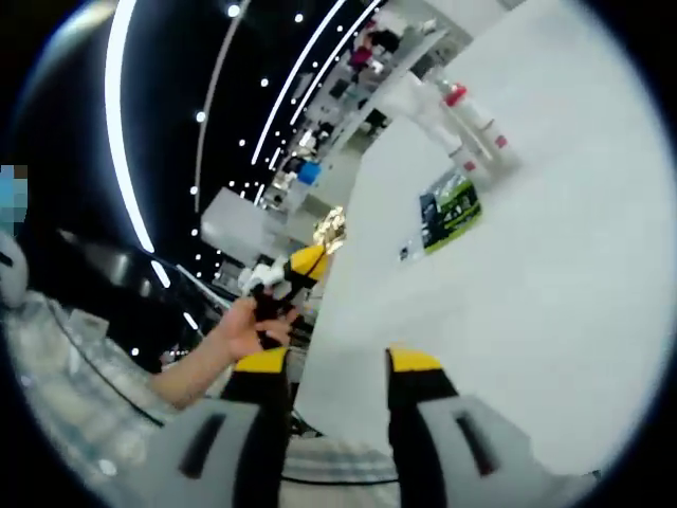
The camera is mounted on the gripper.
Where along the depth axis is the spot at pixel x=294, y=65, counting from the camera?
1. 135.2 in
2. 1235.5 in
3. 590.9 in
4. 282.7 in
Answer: 1
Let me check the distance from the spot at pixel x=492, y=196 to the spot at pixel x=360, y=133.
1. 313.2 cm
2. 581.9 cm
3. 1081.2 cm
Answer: 1
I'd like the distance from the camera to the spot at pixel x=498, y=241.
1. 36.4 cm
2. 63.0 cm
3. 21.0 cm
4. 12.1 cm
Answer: 3
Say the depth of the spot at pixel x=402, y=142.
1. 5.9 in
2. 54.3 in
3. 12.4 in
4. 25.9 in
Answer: 4
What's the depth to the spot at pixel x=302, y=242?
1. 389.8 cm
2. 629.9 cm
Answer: 1
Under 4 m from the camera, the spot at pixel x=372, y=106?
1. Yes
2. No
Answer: 1
